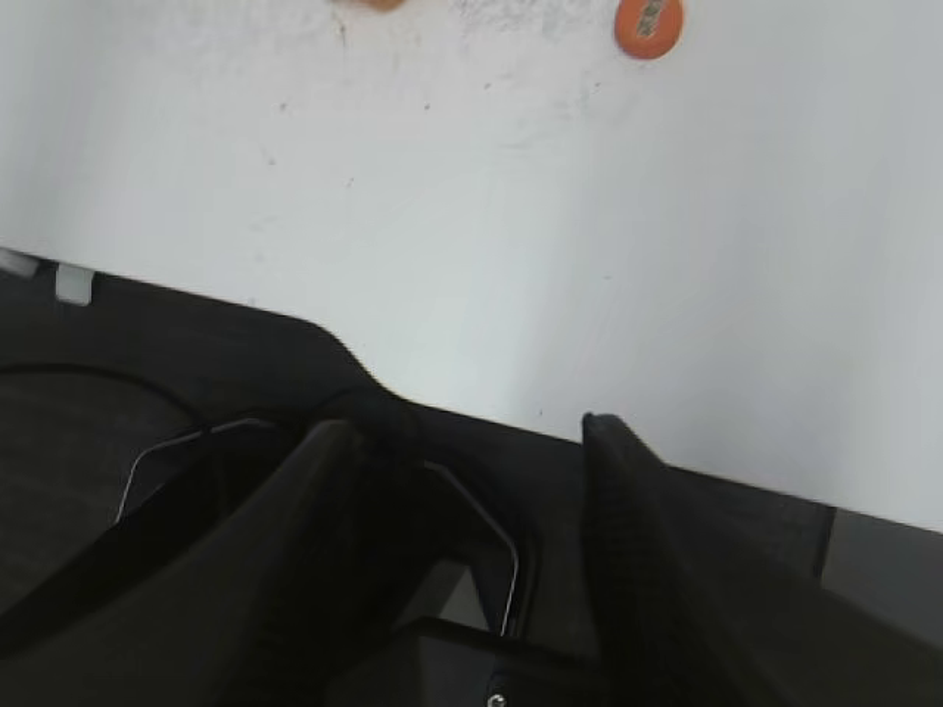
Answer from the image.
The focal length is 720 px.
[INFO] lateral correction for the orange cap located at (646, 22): Right
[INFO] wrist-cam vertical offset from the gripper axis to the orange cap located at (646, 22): Up: 63 mm
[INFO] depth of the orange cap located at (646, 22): 304 mm
